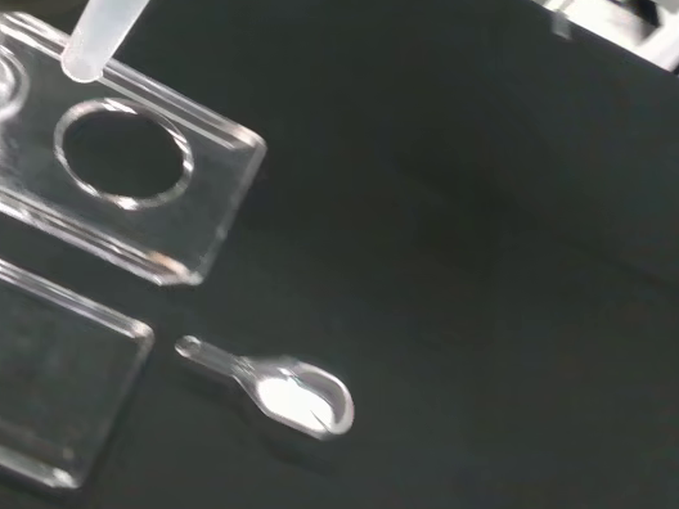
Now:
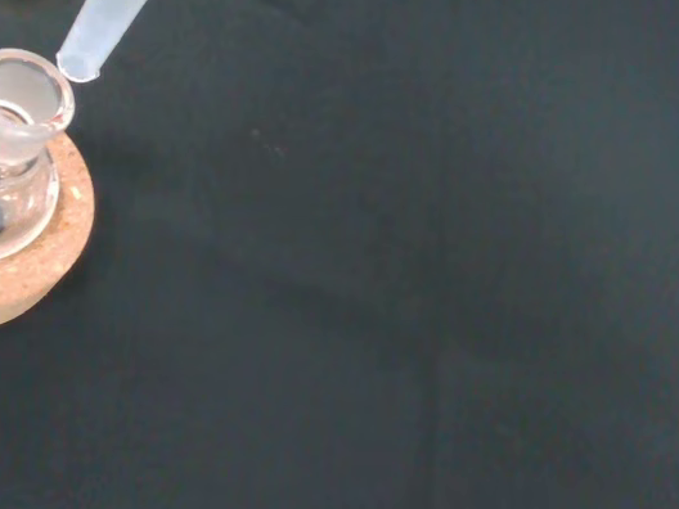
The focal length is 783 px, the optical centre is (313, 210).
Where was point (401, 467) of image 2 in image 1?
out of view
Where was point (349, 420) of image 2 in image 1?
out of view
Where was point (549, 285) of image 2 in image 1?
out of view
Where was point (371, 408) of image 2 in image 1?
out of view
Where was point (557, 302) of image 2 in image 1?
out of view
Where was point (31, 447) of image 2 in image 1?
out of view
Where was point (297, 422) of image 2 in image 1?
out of view
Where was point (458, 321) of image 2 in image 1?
out of view
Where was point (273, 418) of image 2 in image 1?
out of view
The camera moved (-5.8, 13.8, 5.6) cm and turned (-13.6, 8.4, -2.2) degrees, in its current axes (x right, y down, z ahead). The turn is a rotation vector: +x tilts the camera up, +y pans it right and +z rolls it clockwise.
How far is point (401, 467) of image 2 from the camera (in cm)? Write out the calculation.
In image 1: out of view, so can't triangulate
Estimated depth ≈ 33.2 cm
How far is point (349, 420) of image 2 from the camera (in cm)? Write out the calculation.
In image 1: out of view, so can't triangulate
Estimated depth ≈ 32.7 cm
